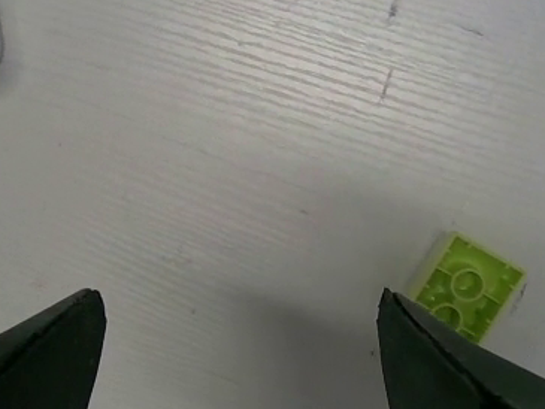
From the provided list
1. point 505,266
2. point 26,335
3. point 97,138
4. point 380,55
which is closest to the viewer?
point 26,335

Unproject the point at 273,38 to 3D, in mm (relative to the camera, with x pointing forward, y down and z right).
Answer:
(248, -69, 1)

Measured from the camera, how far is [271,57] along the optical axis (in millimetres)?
249

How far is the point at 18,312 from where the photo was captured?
27.9cm

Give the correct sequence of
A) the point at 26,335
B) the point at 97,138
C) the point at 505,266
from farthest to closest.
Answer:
the point at 97,138, the point at 505,266, the point at 26,335

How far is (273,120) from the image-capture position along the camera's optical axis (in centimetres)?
25.1

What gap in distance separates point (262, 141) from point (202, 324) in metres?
0.087

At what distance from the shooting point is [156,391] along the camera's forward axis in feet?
0.890

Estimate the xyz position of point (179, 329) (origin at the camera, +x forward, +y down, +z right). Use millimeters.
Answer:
(267, 58, -43)

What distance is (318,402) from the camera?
0.259 meters

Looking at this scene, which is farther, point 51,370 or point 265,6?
point 265,6

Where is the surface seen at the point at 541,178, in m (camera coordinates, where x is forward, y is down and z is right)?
(0.237, -0.010, 0.108)

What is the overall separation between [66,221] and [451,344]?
210 mm

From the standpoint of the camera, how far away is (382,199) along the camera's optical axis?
0.247 meters

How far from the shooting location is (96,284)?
271 mm

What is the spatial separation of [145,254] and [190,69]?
85 mm

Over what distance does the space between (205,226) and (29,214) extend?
86 millimetres

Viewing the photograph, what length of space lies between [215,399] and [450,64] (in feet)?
0.585

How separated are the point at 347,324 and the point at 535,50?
0.442ft

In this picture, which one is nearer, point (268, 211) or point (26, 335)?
point (26, 335)

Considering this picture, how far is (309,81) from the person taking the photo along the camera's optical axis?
24.8 cm

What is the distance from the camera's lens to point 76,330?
127 mm
